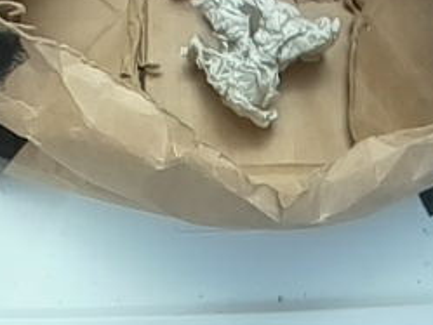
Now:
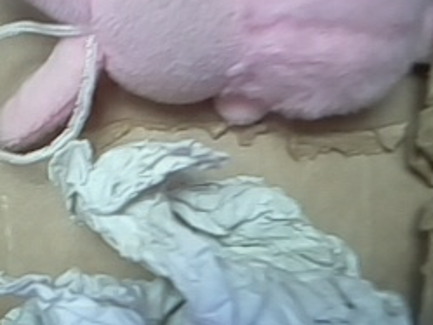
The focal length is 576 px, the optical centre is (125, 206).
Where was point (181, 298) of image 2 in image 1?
[260, 15]
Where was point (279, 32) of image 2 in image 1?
out of view
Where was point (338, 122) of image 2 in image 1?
out of view
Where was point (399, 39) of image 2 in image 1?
out of view
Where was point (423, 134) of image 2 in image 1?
out of view
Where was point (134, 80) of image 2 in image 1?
out of view
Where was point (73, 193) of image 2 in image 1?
out of view
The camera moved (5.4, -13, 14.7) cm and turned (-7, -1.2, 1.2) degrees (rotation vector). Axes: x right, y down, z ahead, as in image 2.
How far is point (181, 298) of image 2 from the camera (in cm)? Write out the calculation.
Same point in image 1: (260, 15)
Lens distortion: small
Corrected for the turn = (260, 15) rotated by (7, 1.2, -1.2) degrees = (275, -71)
Disparity in y = -71 − 298 = -369 px
Pixels from centre = -71 − 206 = -277 px
Depth = (focal length × move down − pixels from centre × move ahead) ÷ disparity = (576 × (-13) − (-277) × 14.7) ÷ (-369) = (-7488 − (-4071.9)) ÷ (-369) = -3416.1 ÷ (-369) = 9.3 cm
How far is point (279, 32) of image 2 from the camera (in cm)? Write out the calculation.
Same point in image 1: out of view, so can't triangulate
Depth ≈ 9.7 cm
